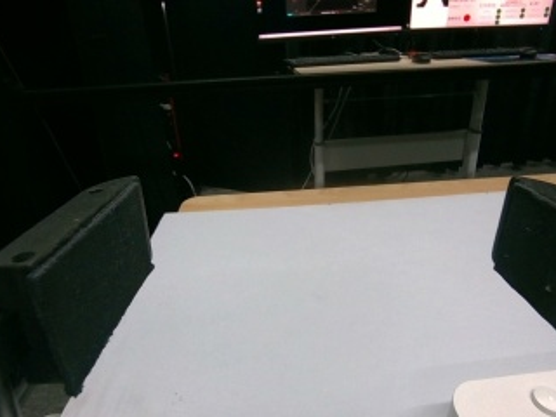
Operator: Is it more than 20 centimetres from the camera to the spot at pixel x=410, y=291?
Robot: yes
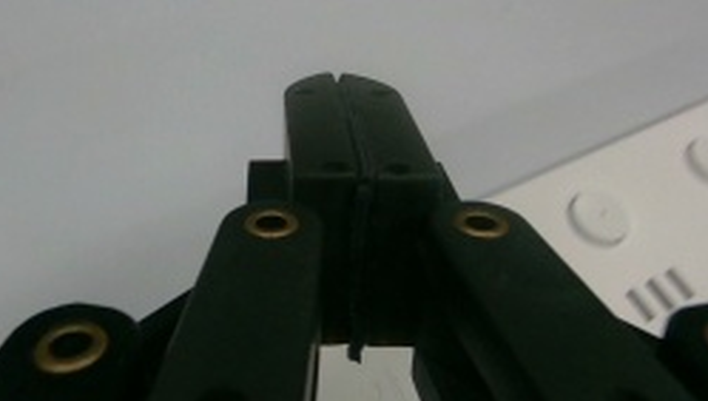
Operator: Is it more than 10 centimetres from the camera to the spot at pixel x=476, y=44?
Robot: yes
